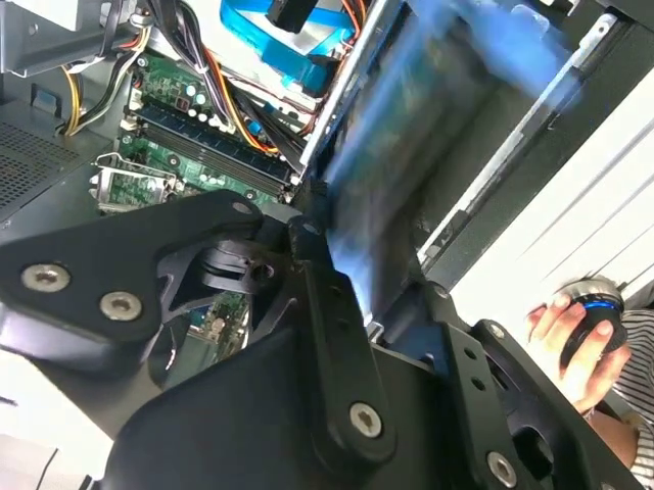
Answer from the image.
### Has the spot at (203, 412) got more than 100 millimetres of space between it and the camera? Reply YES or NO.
NO

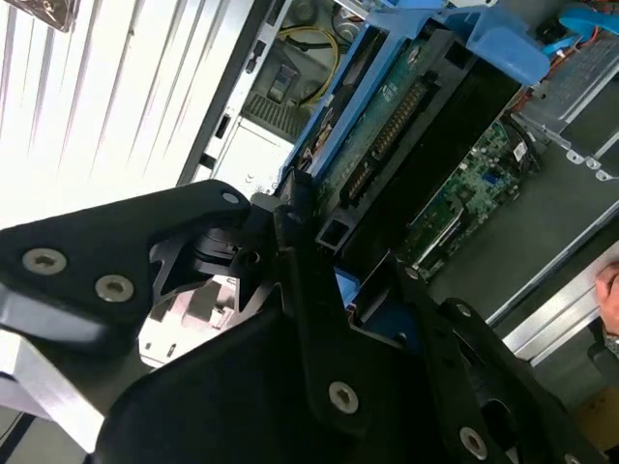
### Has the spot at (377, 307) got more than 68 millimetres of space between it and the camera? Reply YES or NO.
YES

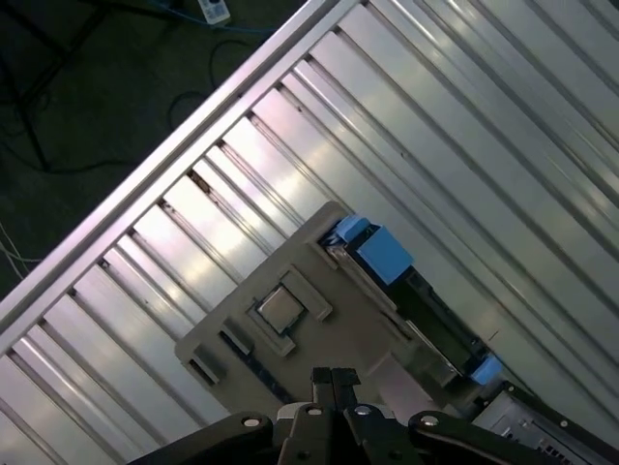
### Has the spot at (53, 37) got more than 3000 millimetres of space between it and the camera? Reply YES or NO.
NO

